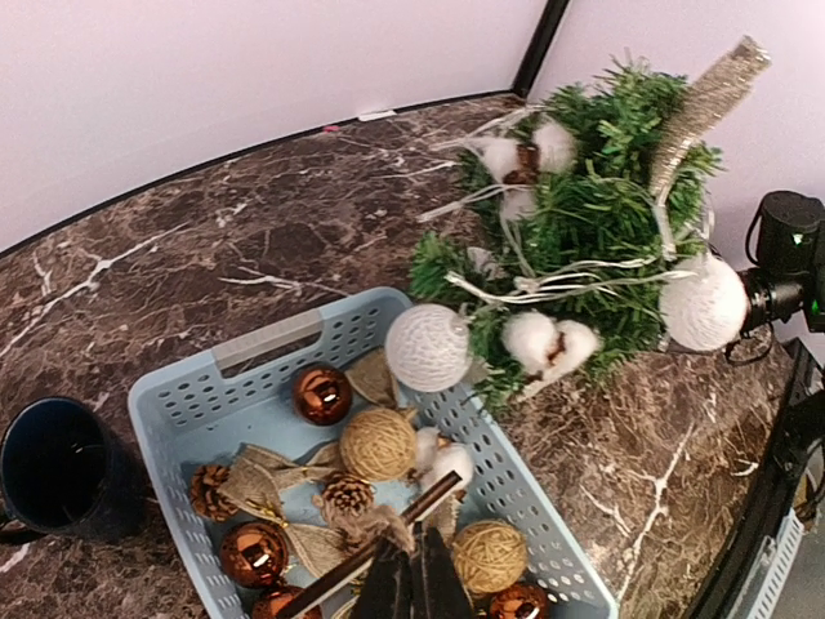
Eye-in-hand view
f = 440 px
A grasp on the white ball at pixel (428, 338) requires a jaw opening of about 1.8 inches.
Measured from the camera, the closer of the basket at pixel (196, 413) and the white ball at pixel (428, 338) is the white ball.
